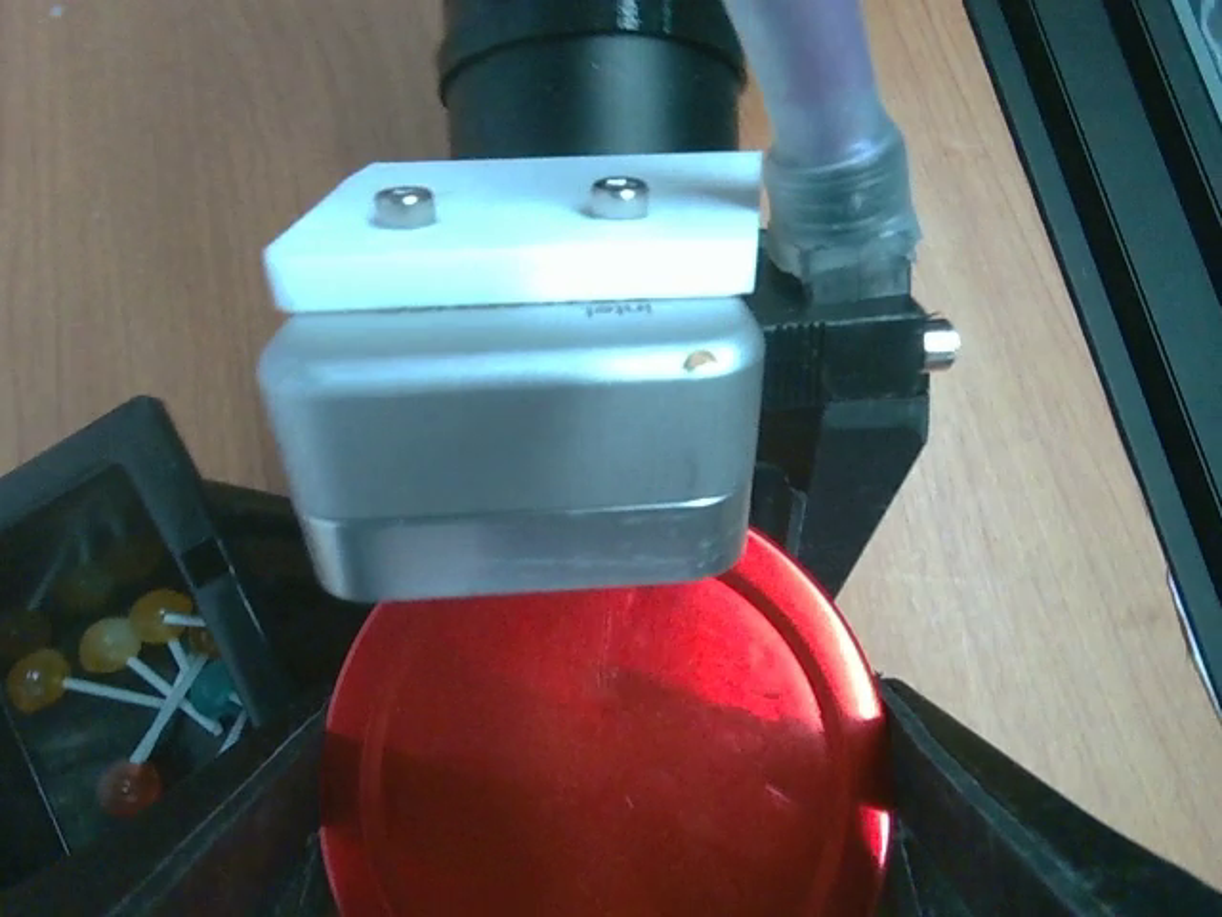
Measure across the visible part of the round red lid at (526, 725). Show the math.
Physical size ≈ 6.3 cm
Opposite edges: (329, 725), (883, 725)
Apparent size = 883 − 329 = 554 px
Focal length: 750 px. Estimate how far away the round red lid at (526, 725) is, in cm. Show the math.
Depth = focal length × physical size ÷ apparent size = 750 × 6.3 ÷ 554 = 8.5 cm
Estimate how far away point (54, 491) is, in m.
0.14
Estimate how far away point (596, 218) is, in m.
0.07
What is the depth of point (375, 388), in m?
0.06
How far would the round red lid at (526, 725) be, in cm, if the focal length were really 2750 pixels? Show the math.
Depth = focal length × physical size ÷ apparent size = 2750 × 6.3 ÷ 554 = 31.3 cm
